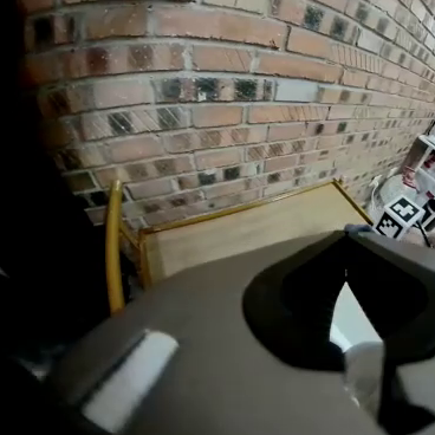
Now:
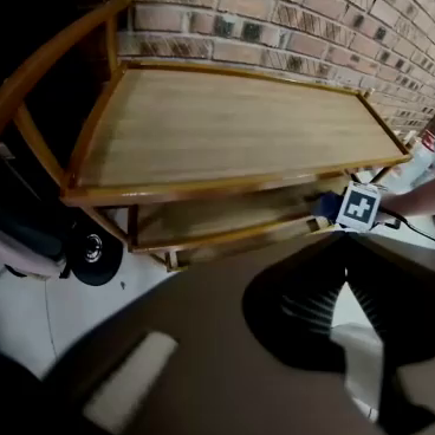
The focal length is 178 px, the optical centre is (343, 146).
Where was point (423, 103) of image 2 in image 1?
[397, 147]
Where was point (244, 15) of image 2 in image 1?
[221, 166]
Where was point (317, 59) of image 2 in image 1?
[292, 167]
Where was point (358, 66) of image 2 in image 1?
[329, 155]
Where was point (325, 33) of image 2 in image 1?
[293, 149]
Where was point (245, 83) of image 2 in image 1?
[241, 219]
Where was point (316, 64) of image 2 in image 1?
[291, 170]
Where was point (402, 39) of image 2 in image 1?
[362, 120]
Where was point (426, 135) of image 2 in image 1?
[405, 171]
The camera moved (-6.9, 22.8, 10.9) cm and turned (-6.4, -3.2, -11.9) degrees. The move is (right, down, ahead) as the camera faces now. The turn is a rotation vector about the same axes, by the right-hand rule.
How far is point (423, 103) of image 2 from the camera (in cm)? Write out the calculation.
In image 1: (397, 147)
Lens distortion: too large to triangulate
Depth by eye: about 102.2 cm
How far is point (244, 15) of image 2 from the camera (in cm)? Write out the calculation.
In image 1: (221, 166)
Lens distortion: too large to triangulate
Depth by eye: about 30.9 cm
